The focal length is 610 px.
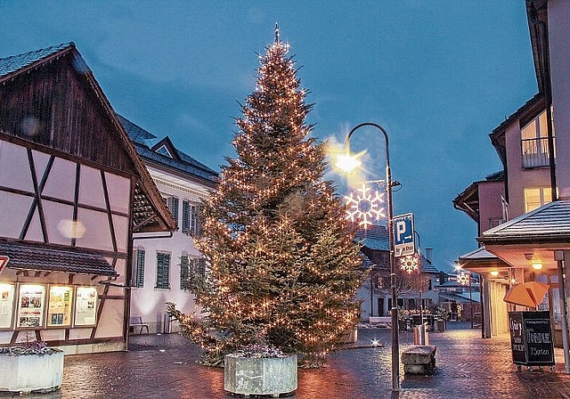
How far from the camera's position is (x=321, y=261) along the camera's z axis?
51.3ft

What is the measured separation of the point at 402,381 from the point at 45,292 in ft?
34.4

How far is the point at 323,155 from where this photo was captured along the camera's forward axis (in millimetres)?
17234

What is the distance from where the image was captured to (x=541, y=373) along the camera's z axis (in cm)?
1452

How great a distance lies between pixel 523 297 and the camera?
1730 centimetres

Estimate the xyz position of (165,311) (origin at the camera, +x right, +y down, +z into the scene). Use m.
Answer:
(-5.97, 5.57, 30.34)

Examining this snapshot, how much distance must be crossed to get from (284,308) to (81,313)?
23.6 feet

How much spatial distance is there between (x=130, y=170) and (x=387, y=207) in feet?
37.1

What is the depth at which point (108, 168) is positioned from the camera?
1995cm

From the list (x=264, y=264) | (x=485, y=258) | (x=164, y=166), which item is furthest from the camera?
(x=164, y=166)

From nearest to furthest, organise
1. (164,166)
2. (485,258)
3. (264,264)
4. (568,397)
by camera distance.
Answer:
(568,397)
(264,264)
(485,258)
(164,166)

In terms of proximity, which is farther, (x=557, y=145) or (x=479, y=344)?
(x=479, y=344)

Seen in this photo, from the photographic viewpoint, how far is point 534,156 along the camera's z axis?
24688mm

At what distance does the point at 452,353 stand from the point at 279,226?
854cm

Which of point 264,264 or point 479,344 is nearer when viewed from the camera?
point 264,264

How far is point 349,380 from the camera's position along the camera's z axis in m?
13.1

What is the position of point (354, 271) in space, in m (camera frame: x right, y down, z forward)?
(1.89, 1.94, 16.47)

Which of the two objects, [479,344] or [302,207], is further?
[479,344]

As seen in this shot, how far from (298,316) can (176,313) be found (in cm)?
327

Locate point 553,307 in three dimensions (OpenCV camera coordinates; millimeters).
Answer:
(9714, 3915, 22016)

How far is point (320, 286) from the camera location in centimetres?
1548

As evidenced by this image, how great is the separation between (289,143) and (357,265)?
3.86m

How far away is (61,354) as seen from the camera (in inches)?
454
